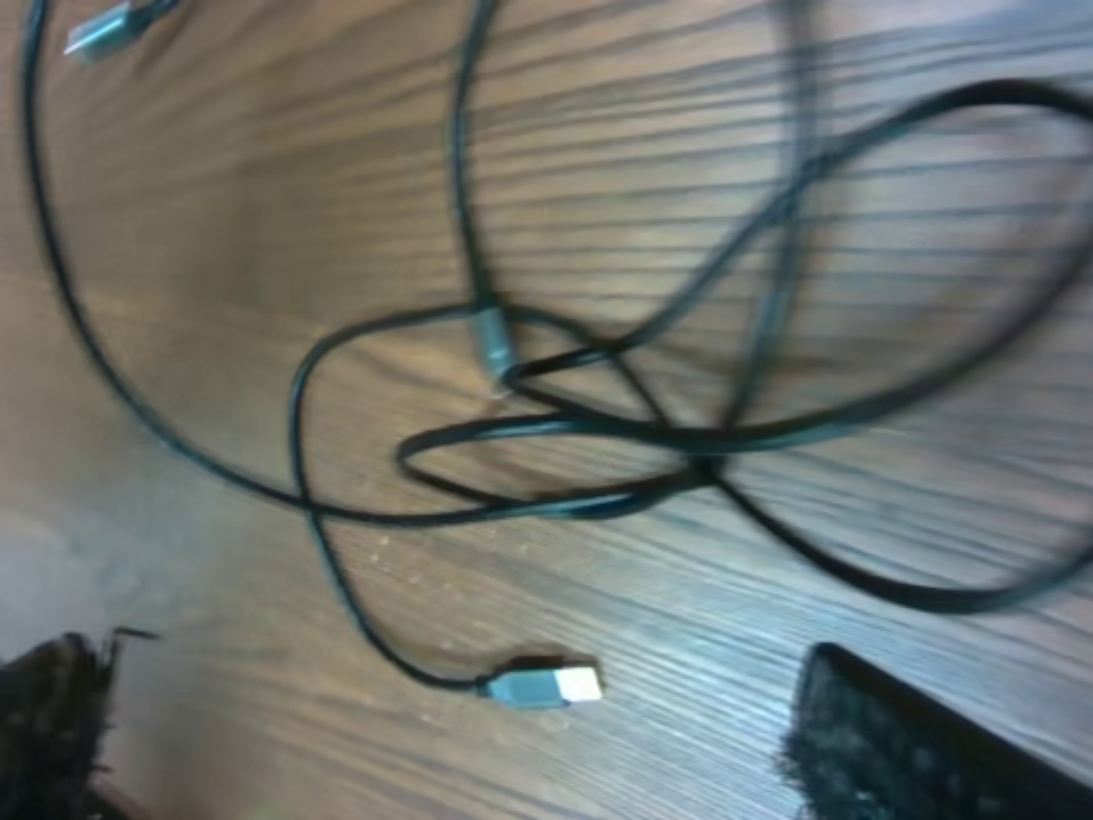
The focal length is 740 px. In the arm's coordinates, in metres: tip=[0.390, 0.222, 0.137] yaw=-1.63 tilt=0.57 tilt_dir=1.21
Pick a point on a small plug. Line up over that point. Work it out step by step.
Small plug: pixel (543, 682)
Spot straight below the gripper: (730, 413)
Offset right in the picture ≈ -0.055 m
Offset up in the picture ≈ -0.109 m
Picture right, in the arm's axes = (cos(yaw), sin(yaw)) = (cos(-1.63), sin(-1.63)) = (-0.059, -0.998)
Picture up, in the arm's axes = (-sin(yaw), cos(yaw)) = (0.998, -0.059)
Move = offset right × picture right + offset up × picture up = -0.055 × (-0.059, -0.998) + (-0.109) × (0.998, -0.059) = (-0.106, 0.061) m
Goal = tip + move = (0.390, 0.222) + (-0.106, 0.061) = (0.284, 0.283) m
Length of the move = √((-0.106)² + 0.061²) = 0.122 m
Lined up already (within 0.02 m)? 0.122 ≥ 0.02, so no
